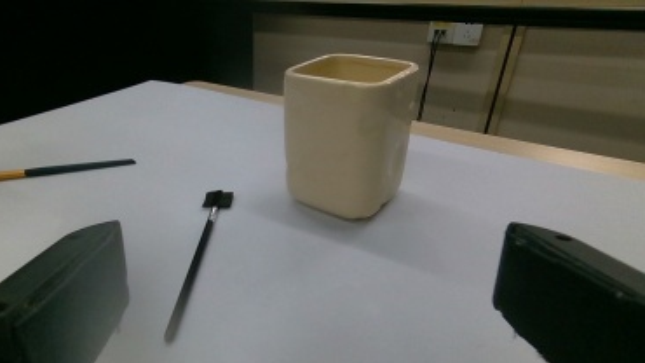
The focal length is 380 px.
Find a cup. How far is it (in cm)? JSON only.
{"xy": [351, 131], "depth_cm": 25.7}
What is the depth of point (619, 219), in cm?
29.2
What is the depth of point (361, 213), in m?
0.292
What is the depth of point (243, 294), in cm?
24.2
